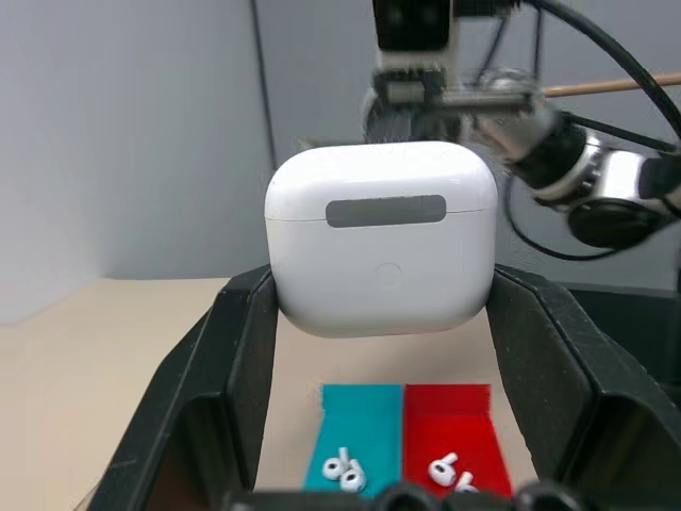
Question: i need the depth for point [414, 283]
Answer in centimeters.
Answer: 9.1cm

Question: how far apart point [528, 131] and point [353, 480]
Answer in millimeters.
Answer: 282mm

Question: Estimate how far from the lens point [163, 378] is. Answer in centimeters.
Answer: 6.2cm

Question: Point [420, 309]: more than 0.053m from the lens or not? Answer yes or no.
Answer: yes

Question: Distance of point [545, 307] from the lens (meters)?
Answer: 0.074m

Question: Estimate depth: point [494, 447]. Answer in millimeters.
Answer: 319mm

